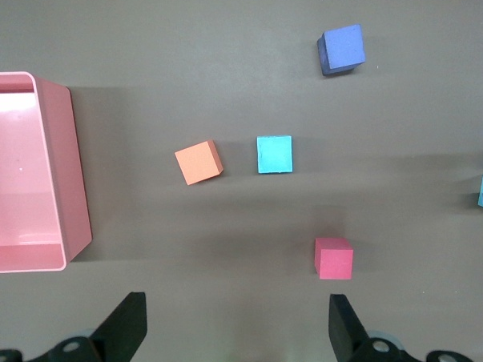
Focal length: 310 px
| end-effector offset to the resting blue block near [274, 154] | Right by 36 millimeters / up by 80 millimeters / forward by 374 millimeters |
| TCP correction for the orange cube near [198, 161] | Left by 93 millimeters / up by 68 millimeters |
| lateral correction for the red cube near [334, 258] | Right |
| gripper advance to level with the orange cube near [198, 161] | 370 millimeters |
| the red cube near [334, 258] camera distance | 560 millimeters |
